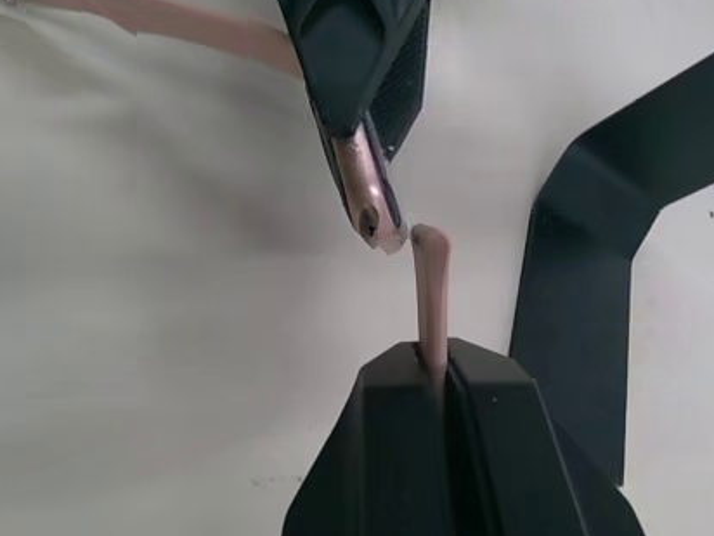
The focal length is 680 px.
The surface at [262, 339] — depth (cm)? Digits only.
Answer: 18
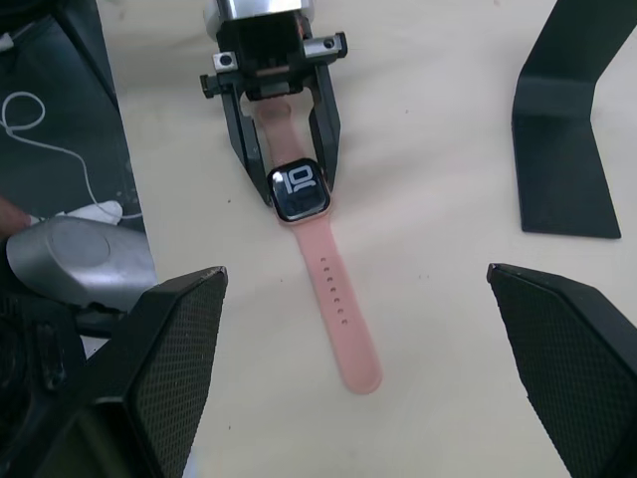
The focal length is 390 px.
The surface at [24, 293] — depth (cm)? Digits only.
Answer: 32
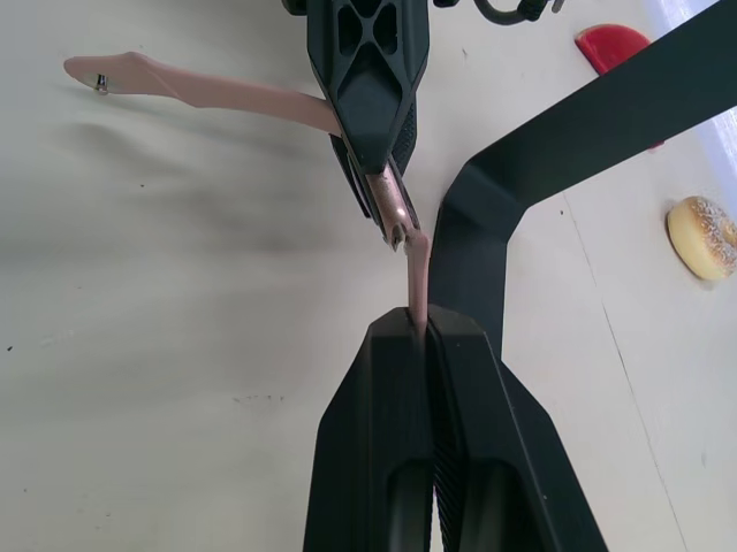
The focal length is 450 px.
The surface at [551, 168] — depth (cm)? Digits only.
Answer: 23
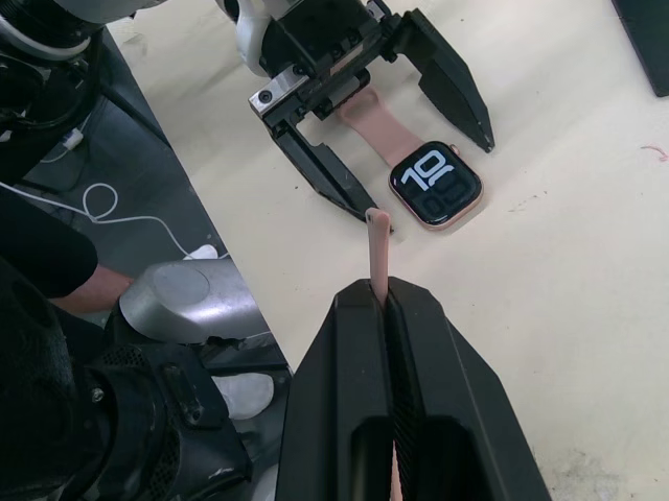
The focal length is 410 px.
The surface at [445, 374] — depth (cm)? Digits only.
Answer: 6
